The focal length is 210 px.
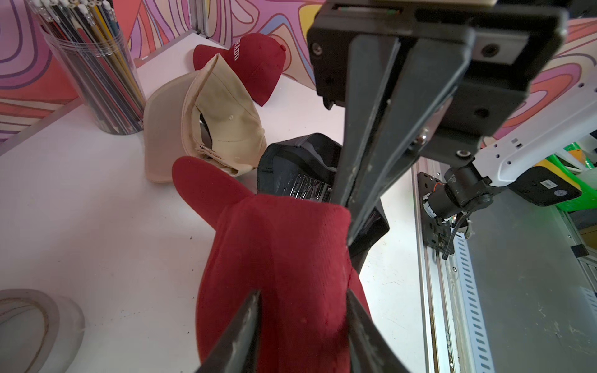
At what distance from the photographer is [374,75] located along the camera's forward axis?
9.1cm

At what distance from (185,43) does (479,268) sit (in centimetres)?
88.8

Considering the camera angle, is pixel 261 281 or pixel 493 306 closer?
pixel 261 281

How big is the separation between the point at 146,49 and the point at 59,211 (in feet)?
1.36

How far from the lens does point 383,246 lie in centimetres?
41.0

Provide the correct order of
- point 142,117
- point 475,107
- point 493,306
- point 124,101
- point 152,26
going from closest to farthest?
point 475,107, point 124,101, point 142,117, point 493,306, point 152,26

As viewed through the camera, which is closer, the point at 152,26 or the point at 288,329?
the point at 288,329

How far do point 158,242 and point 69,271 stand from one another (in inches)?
3.75

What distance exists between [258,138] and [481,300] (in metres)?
0.53

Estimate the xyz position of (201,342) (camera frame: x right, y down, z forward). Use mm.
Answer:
(-44, 67, 93)

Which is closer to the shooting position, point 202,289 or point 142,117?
point 202,289

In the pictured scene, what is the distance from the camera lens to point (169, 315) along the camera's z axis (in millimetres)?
267

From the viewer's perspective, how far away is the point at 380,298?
1.164ft

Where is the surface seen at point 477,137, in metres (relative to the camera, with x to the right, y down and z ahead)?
(0.095, -0.023, 0.112)

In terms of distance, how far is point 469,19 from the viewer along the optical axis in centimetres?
8.9

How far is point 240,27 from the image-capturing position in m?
0.63

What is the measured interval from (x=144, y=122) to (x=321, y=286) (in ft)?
1.43

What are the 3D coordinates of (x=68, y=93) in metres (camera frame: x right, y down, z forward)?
(-0.429, -0.157, 0.387)

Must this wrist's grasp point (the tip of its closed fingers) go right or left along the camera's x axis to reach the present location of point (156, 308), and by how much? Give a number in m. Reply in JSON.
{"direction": "left", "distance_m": 0.183}

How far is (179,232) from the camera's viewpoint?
12.63 inches

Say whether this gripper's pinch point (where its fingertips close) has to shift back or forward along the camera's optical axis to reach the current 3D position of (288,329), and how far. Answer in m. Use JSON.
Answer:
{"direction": "back", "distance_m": 0.019}

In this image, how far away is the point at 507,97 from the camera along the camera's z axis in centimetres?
9.1

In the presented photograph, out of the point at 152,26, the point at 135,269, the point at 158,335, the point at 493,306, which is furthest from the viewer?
the point at 152,26

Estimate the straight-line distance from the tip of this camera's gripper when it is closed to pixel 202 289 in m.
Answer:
0.05

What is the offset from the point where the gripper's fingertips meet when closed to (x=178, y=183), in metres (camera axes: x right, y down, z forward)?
(-0.085, -0.050, 0.050)

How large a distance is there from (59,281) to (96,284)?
38mm

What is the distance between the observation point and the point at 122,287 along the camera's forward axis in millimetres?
268
